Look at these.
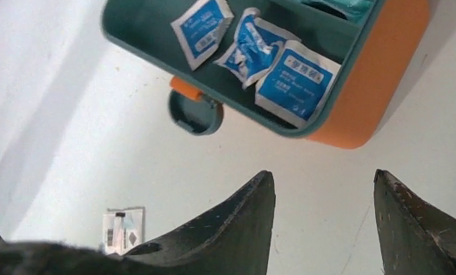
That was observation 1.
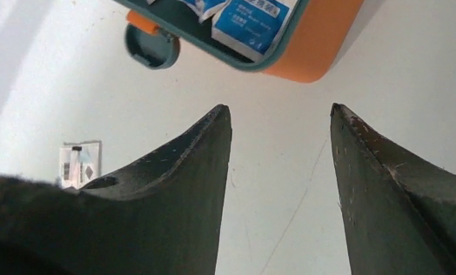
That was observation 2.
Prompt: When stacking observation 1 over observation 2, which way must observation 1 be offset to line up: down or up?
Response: up

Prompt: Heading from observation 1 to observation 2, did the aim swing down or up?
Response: down

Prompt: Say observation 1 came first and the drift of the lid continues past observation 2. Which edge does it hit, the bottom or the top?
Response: the top

